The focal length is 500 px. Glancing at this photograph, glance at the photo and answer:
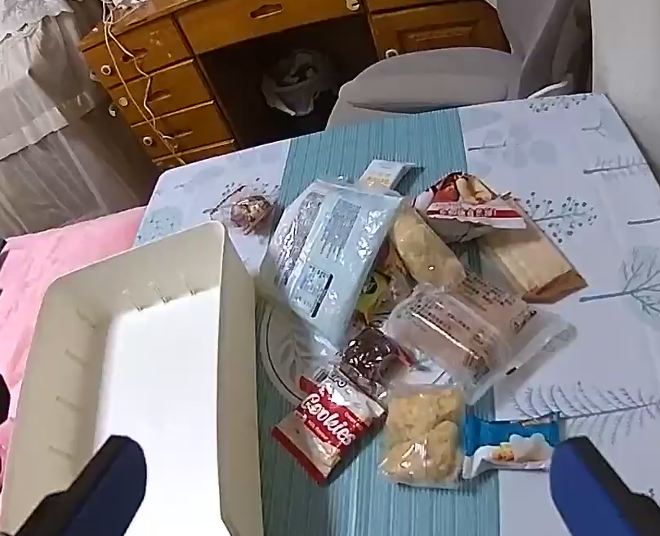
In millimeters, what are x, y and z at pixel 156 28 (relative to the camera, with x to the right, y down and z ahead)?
(-480, -666, 1208)

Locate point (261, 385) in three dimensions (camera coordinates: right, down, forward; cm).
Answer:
(-6.4, 10.9, 45.5)

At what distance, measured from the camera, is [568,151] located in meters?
0.52

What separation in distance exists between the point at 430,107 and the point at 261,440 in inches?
18.60

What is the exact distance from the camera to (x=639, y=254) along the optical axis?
41.6 centimetres

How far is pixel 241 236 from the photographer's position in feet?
1.93

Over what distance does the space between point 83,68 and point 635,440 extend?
168.8cm

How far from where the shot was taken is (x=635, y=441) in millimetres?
320

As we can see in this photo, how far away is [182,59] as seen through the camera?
4.241ft

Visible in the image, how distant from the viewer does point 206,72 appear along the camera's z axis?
1348 mm

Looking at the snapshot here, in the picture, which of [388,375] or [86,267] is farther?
[86,267]

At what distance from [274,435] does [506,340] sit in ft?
0.69

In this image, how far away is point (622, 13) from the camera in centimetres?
45.1

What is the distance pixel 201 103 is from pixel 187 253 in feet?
3.45

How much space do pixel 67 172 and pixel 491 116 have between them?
4.741ft

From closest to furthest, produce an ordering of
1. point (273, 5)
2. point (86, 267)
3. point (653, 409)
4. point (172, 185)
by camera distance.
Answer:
point (653, 409)
point (86, 267)
point (172, 185)
point (273, 5)

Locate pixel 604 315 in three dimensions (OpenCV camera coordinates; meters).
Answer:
(0.243, 0.039, 0.393)

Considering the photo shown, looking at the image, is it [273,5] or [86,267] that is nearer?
[86,267]

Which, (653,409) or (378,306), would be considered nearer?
(653,409)

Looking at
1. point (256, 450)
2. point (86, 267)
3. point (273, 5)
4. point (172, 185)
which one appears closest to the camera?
point (256, 450)

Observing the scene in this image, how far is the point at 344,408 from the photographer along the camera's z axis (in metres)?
0.40

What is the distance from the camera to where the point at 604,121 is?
0.54 meters

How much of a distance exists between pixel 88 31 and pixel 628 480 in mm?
1735
